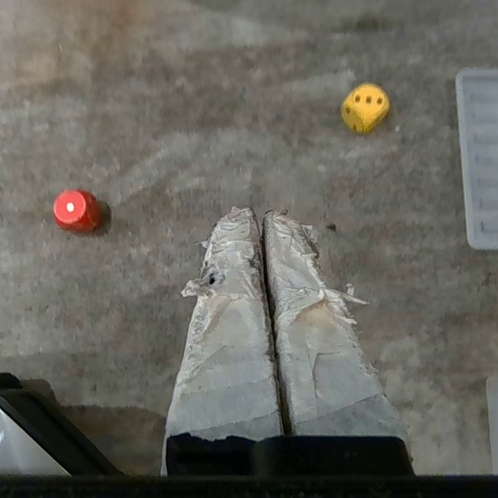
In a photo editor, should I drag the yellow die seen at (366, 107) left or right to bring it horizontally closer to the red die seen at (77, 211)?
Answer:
left
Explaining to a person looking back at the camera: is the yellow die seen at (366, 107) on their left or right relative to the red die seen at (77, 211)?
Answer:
left
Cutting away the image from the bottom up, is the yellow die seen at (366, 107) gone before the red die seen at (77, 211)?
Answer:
no
